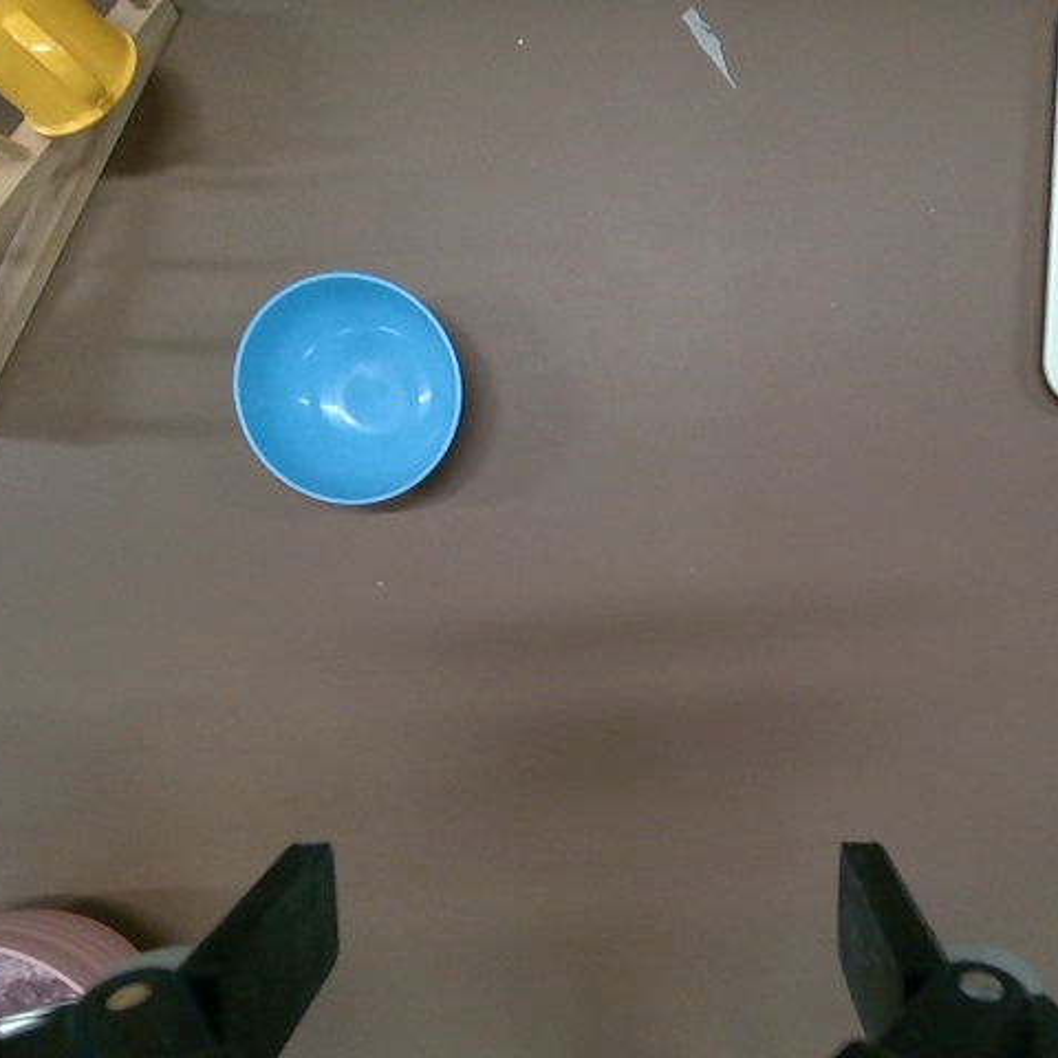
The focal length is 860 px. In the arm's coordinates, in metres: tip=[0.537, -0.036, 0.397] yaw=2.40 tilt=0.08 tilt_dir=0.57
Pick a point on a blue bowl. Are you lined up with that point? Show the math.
Blue bowl: at (344, 364)
Spot straight below the gripper: (640, 535)
Offset right in the picture ~ -0.181 m
Offset up in the picture ~ 0.111 m
Picture right, in the arm's axes = (cos(yaw), sin(yaw)) = (cos(2.40), sin(2.40)) = (-0.737, 0.675)
Picture up, in the arm's axes = (-sin(yaw), cos(yaw)) = (-0.675, -0.737)
Move = offset right * picture right + offset up * picture up = -0.181 * (-0.737, 0.675) + 0.111 * (-0.675, -0.737) = (0.058, -0.204) m
New position = tip + move = (0.537, -0.036) + (0.058, -0.204) = (0.595, -0.240) m
Distance to move = sqrt(0.058**2 + (-0.204)**2) = 0.212 m
Lined up (within 0.02 m)? 0.212 >= 0.02, so no
